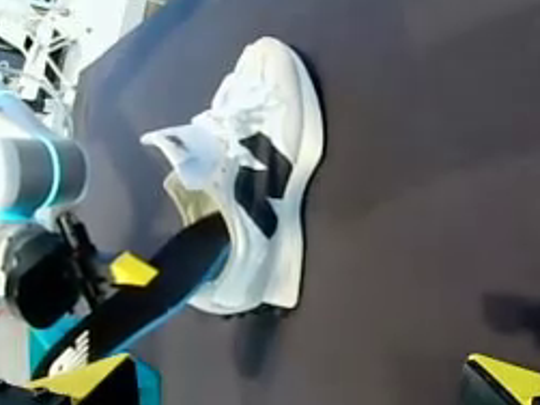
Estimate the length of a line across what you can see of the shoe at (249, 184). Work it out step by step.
Physical size: about 22.8 cm
Endpoints: (220, 85), (285, 306)
Apparent size = sqrt((285 - 220)^2 + (306 - 85)^2) = 230 px
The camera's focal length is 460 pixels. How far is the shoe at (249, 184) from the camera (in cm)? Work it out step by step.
Distance = focal length * physical size / apparent size = 460 * 22.8 / 230 = 45.6 cm
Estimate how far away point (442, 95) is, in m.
0.364
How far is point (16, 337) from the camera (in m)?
4.787
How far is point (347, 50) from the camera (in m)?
0.446
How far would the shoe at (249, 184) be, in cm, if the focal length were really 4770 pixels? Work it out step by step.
Distance = focal length * physical size / apparent size = 4770 * 22.8 / 230 = 472.9 cm
